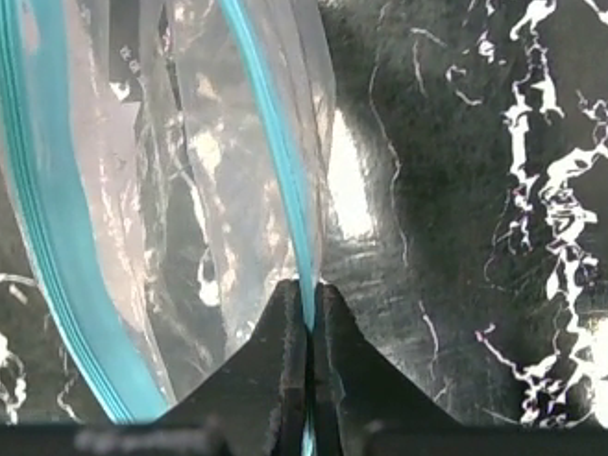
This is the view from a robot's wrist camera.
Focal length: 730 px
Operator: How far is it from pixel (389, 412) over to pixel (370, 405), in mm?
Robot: 3 millimeters
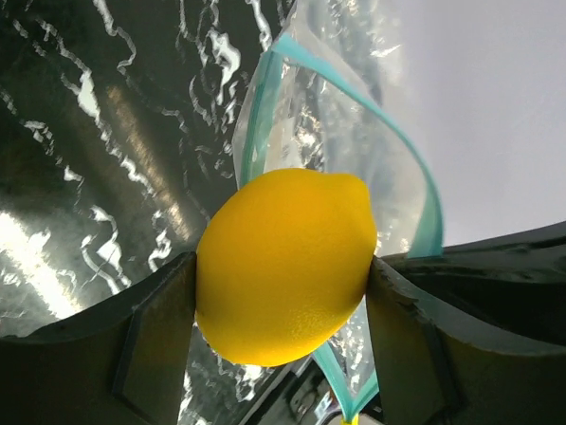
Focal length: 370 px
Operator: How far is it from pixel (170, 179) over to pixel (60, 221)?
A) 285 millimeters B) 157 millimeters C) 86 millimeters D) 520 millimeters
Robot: C) 86 millimeters
